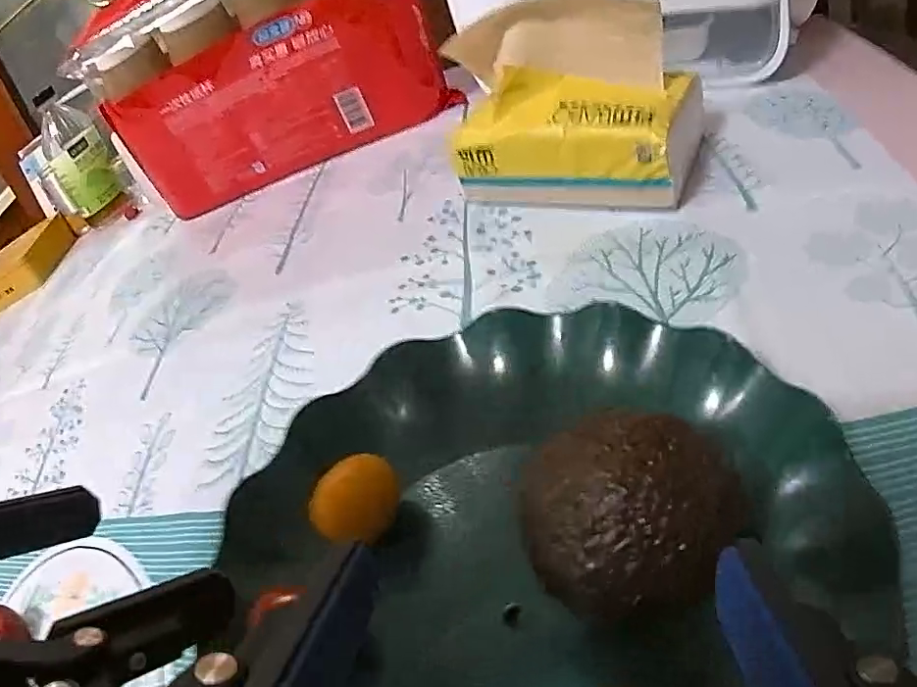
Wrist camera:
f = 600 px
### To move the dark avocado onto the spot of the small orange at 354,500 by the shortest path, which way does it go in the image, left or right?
Left.

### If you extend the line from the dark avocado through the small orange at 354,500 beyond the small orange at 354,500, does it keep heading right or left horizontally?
Left.

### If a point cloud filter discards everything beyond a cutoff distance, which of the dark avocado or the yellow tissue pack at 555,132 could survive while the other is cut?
The dark avocado.

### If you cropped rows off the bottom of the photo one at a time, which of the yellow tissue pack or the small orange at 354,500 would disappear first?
The small orange.

